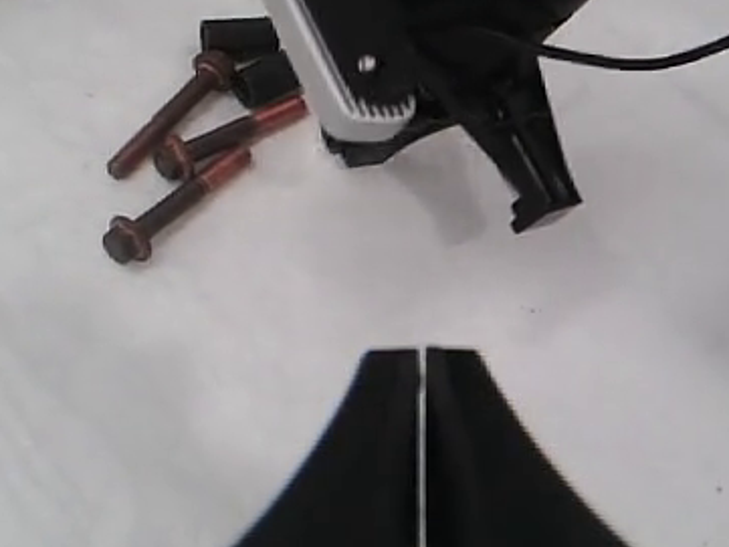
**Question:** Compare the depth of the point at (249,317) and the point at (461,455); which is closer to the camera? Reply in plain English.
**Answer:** The point at (461,455) sits closer.

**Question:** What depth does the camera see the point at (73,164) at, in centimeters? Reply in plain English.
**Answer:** Somewhere near 39.7 cm.

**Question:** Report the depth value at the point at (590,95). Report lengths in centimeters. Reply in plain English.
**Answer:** Estimated at 47.1 cm.

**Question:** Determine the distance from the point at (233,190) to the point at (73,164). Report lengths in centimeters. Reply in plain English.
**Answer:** It comes to 6.2 cm.

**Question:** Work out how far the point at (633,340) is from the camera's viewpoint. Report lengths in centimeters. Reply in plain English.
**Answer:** Around 41.0 cm.

